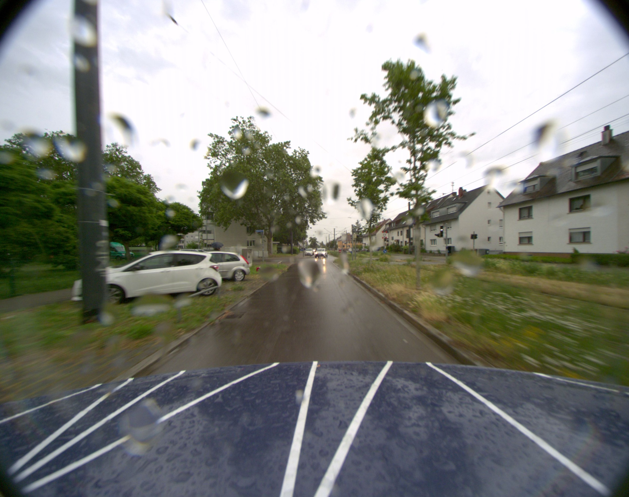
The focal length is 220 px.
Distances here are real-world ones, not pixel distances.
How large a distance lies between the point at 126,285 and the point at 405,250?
49605 millimetres

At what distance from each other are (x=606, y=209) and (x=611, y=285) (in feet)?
51.2

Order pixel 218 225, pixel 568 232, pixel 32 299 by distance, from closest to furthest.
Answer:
pixel 32 299
pixel 568 232
pixel 218 225

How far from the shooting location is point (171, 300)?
717cm

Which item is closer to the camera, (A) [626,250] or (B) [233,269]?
(B) [233,269]

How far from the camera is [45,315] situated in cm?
529

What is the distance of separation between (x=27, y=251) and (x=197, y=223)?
315 inches

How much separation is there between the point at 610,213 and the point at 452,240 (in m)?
19.6

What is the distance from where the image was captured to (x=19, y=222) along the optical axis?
6999 millimetres

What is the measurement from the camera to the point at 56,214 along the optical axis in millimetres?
7527

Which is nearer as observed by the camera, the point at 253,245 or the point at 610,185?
the point at 610,185

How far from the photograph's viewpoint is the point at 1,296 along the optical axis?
662 cm

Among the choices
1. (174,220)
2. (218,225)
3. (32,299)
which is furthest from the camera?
(218,225)

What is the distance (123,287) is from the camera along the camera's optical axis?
19.6 feet

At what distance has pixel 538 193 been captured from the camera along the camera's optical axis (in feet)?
75.1

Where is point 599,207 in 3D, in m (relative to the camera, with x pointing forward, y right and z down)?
(17.93, 23.05, -3.49)

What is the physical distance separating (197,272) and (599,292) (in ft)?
44.1

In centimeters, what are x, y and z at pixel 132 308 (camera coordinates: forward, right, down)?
(626, -518, 162)

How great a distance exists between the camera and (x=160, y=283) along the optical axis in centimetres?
649

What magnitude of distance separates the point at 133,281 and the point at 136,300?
0.54 meters

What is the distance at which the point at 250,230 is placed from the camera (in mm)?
39050

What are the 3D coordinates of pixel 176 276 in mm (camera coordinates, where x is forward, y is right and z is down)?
(6734, -4235, 780)

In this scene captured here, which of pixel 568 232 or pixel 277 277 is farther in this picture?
pixel 568 232
